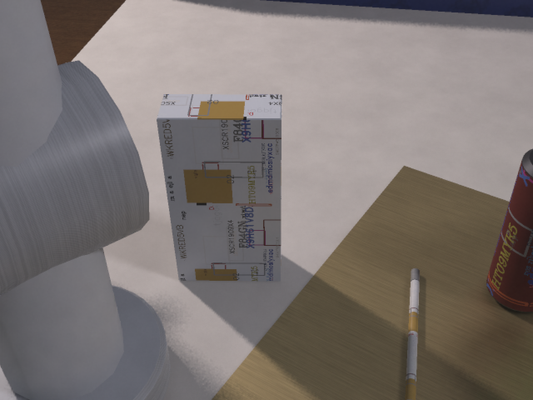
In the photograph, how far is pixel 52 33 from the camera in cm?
297.8

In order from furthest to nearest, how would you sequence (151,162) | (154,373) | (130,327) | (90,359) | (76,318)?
(151,162) → (130,327) → (154,373) → (90,359) → (76,318)

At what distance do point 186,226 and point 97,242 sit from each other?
16.1 centimetres

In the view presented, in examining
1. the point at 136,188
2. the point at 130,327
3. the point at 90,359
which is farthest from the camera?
the point at 130,327

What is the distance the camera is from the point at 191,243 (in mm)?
528

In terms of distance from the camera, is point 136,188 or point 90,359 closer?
point 136,188

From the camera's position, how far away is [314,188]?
654mm

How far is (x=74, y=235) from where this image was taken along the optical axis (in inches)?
13.40

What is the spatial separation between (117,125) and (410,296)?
0.301 m

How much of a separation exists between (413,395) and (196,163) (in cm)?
22.9

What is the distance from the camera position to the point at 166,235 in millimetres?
602

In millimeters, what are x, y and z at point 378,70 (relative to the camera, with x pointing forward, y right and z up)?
(847, 148, 171)

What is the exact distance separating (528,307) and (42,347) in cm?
36.8

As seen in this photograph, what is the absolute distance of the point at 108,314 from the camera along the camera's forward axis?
0.420 meters

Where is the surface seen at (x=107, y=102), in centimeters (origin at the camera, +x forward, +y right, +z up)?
(34.0, -8.4, 5.1)

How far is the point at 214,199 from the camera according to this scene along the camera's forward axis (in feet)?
1.634

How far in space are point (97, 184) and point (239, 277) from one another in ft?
0.785

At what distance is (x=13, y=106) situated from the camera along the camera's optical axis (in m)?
0.301

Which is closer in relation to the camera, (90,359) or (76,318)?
(76,318)

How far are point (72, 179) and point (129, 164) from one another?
3.1 centimetres

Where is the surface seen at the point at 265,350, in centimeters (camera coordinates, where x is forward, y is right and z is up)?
(49.7, -0.1, -11.6)

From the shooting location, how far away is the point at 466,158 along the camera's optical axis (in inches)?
27.23
